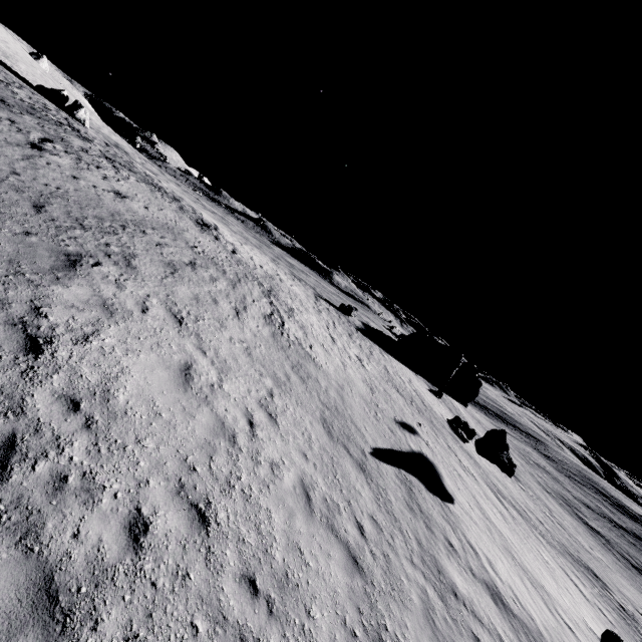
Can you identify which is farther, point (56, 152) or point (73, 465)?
point (56, 152)

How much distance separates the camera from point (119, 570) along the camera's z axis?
4.11 metres

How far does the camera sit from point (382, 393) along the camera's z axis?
2203 cm

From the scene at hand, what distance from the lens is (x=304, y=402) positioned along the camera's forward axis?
12.0 m

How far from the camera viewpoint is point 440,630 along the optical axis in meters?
7.55

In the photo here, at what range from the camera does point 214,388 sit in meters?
8.46

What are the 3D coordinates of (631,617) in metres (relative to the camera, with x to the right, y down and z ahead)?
(23.82, 22.74, 24.62)

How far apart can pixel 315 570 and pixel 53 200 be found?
41.1ft

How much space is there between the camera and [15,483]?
4070 mm

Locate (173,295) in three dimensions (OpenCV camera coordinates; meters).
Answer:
(-4.90, -0.85, 10.63)

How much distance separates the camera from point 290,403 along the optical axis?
1112 cm

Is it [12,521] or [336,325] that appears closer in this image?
[12,521]

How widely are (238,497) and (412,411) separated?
20.7 m

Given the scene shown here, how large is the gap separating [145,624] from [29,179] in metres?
12.4

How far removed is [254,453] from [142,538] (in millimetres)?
3186

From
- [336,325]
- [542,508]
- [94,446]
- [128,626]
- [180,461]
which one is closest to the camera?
[128,626]

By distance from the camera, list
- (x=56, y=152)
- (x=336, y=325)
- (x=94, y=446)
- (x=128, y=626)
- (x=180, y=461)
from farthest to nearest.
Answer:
(x=336, y=325) > (x=56, y=152) > (x=180, y=461) > (x=94, y=446) > (x=128, y=626)

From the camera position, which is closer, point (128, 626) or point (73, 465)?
point (128, 626)

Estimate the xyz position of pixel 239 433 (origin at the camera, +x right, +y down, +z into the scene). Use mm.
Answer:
(-1980, 2733, 7773)

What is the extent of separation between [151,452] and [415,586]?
744 cm

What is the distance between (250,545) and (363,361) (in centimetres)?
2035

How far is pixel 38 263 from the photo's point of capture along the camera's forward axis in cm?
731

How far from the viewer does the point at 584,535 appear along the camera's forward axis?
38.4m
